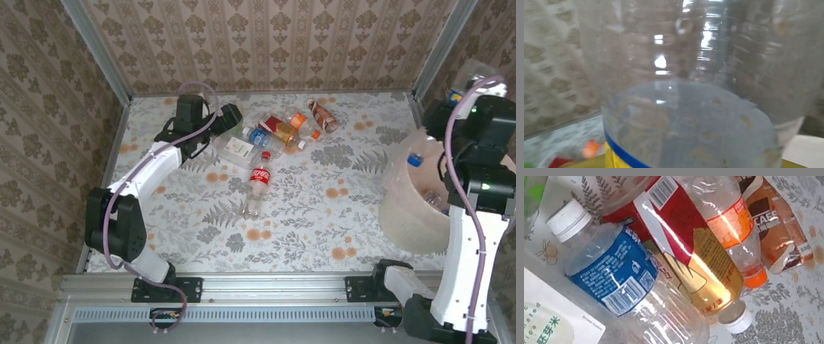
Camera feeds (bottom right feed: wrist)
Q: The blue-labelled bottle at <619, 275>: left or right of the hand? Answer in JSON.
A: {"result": "left"}
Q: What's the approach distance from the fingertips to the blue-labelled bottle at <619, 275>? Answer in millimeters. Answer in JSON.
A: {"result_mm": 141}
